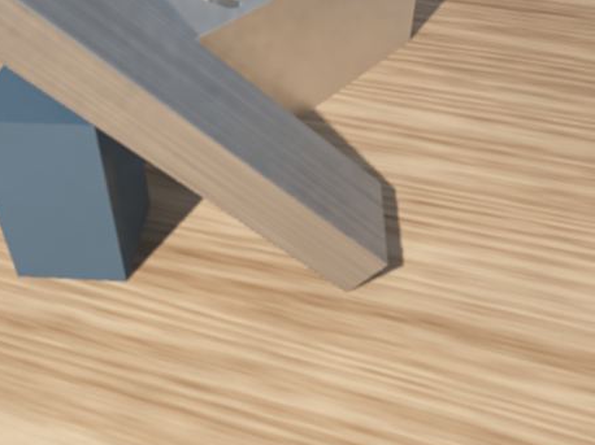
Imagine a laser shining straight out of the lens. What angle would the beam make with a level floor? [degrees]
41 deg
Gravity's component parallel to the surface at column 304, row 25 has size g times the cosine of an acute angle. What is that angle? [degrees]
0 deg
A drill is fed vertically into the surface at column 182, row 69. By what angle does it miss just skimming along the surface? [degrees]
50 deg
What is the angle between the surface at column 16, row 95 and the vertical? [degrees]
90 deg
